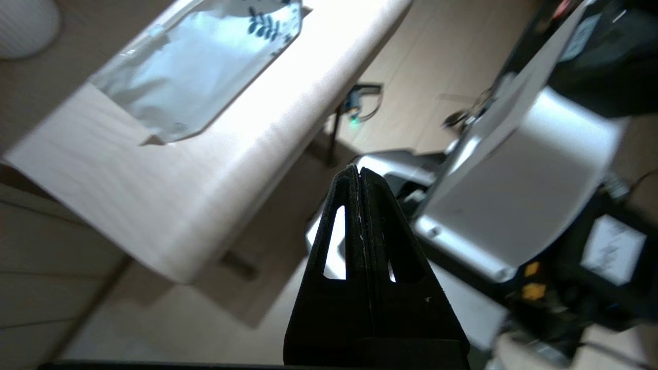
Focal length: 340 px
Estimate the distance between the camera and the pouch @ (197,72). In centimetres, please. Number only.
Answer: 29.9
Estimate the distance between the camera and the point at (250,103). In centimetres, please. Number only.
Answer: 34.6
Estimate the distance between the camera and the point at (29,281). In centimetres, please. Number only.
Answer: 69.7
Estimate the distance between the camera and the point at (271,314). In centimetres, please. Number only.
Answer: 102.8
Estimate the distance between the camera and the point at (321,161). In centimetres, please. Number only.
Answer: 117.7
